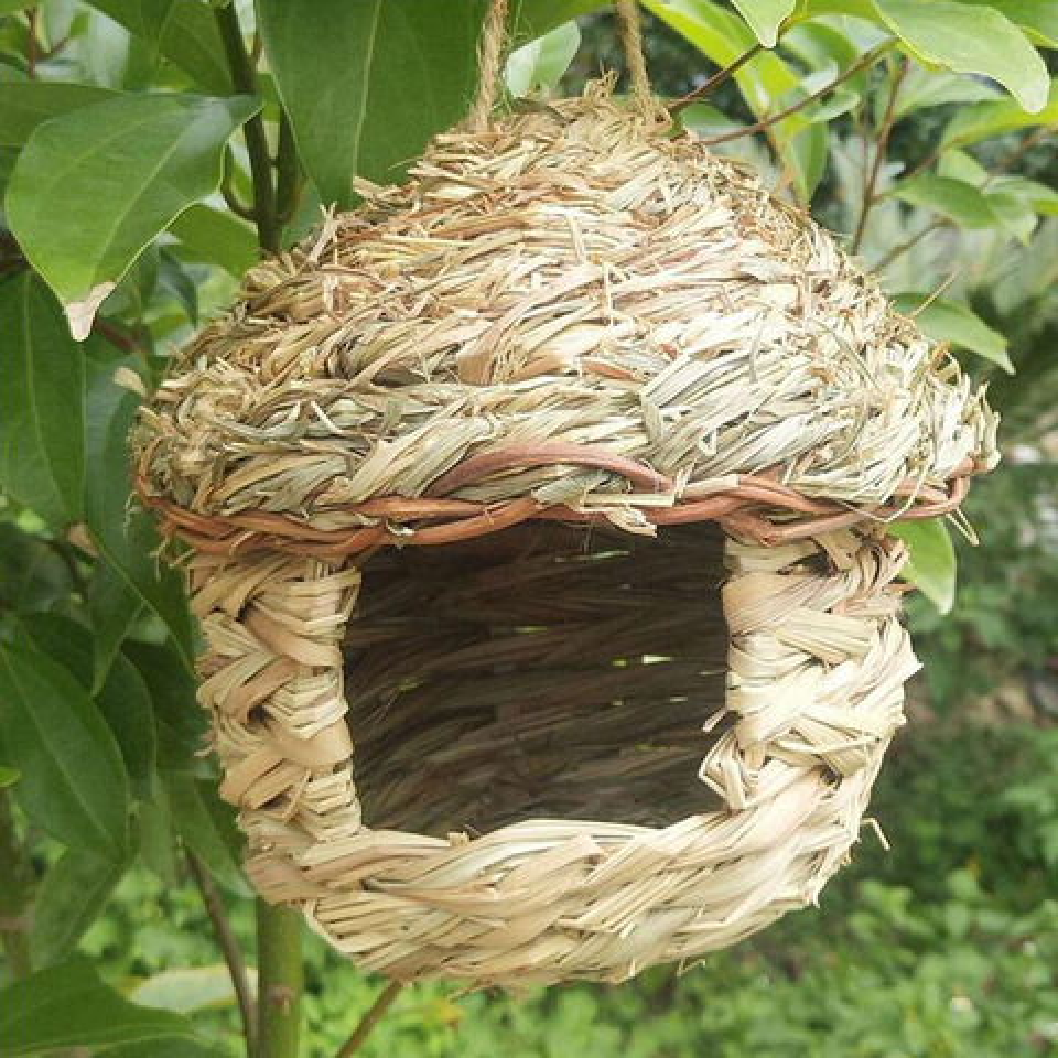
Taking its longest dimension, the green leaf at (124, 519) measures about 0.05 meters.
